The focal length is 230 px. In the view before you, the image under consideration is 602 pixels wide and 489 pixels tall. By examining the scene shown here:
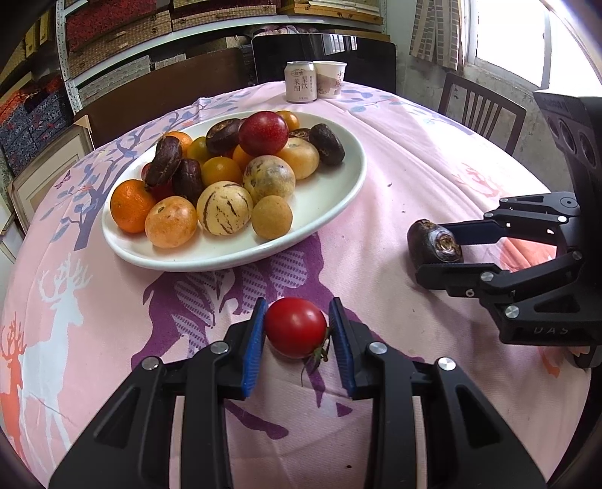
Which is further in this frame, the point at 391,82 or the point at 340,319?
the point at 391,82

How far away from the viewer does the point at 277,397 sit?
0.102m

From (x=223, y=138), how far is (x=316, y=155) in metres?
0.085

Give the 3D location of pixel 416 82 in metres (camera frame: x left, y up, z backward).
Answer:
(-0.803, 1.118, -1.115)

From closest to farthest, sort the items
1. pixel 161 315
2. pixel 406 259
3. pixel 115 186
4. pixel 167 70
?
1. pixel 161 315
2. pixel 406 259
3. pixel 115 186
4. pixel 167 70

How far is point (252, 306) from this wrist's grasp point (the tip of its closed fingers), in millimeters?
28

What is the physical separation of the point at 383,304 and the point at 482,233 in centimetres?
9.1

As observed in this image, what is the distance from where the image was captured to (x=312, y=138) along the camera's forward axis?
0.191 metres

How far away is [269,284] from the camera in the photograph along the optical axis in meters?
0.146

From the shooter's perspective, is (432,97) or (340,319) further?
(432,97)

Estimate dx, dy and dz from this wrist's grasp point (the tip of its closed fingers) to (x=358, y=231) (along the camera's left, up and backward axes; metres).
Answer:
(-0.047, 0.048, -0.043)

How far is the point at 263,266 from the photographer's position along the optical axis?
0.154 meters

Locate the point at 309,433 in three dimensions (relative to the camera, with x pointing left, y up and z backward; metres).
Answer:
(-0.006, -0.093, -0.088)

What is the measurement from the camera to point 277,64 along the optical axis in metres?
2.152

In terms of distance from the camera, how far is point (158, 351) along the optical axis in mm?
116

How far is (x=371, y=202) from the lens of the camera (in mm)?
191

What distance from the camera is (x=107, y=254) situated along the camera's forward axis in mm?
166

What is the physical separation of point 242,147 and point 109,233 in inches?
4.99

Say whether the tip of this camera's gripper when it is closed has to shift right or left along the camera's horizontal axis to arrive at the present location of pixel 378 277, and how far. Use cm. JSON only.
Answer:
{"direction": "right", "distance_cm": 5.4}

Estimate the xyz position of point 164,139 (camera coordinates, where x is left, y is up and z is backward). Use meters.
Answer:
(0.105, 0.085, -0.145)

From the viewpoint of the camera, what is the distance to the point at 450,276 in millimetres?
110

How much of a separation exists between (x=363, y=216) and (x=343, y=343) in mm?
123

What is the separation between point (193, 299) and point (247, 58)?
3.957 ft

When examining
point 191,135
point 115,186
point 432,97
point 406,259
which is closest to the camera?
point 406,259

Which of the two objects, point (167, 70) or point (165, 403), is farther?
point (167, 70)

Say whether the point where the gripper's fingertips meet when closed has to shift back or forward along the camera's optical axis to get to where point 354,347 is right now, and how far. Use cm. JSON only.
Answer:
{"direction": "back", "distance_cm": 5.2}

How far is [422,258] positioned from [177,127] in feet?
1.512
